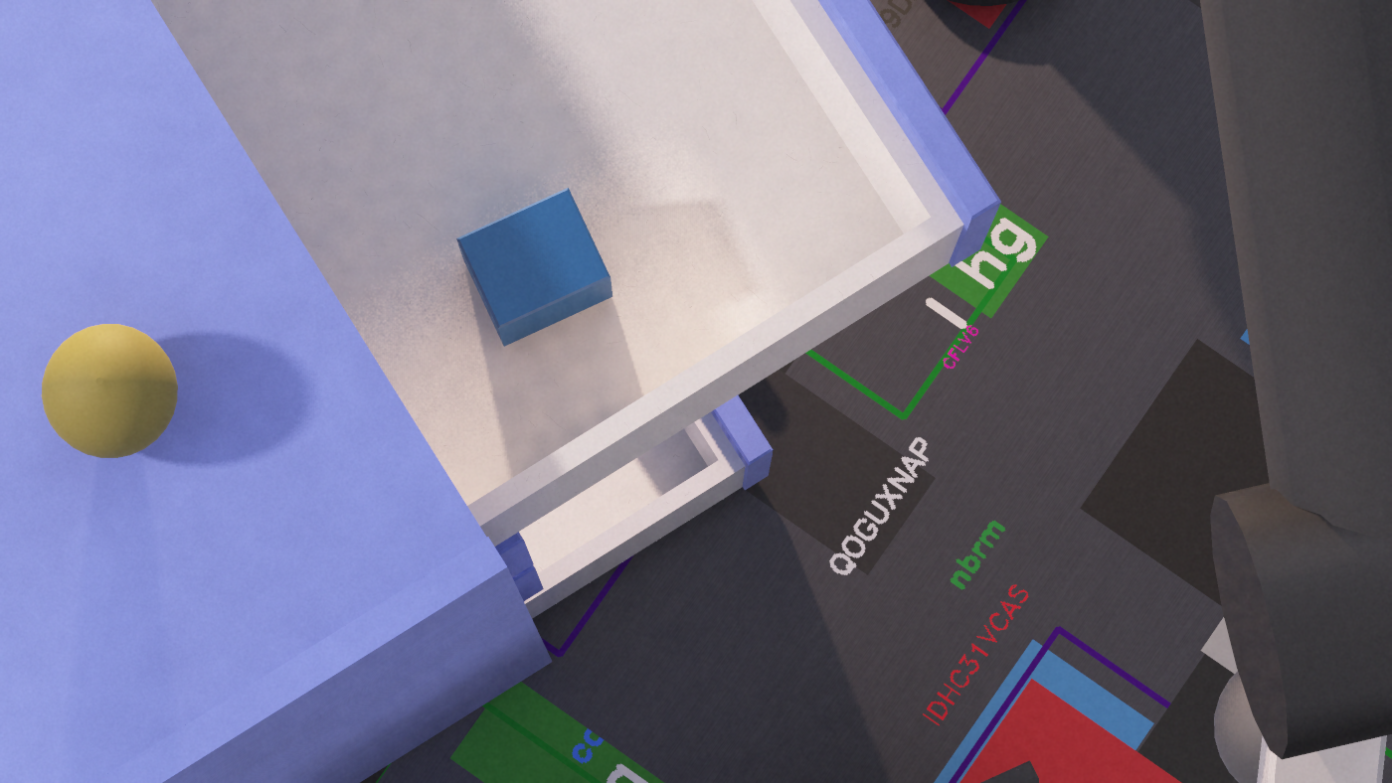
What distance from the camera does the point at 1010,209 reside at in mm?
1668

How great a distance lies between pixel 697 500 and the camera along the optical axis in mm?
1576

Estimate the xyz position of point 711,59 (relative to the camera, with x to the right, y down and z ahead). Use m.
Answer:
(0.005, -0.118, 1.338)

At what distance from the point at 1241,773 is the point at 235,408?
400 mm

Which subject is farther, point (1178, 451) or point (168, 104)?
point (1178, 451)

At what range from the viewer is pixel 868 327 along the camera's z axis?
1.660m

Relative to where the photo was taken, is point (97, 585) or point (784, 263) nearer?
point (97, 585)

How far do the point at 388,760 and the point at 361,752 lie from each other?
0.351ft

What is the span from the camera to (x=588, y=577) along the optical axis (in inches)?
63.23

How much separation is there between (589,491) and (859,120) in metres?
0.393

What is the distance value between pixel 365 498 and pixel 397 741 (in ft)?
1.175

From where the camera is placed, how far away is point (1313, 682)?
104.0cm

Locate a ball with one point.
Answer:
(109, 391)

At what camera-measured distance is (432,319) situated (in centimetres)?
132.4

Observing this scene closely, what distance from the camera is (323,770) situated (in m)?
1.480

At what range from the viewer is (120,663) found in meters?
1.205

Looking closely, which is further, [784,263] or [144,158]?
[784,263]

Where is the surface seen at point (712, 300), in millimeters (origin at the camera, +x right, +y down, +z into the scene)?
(6, -32, 1325)
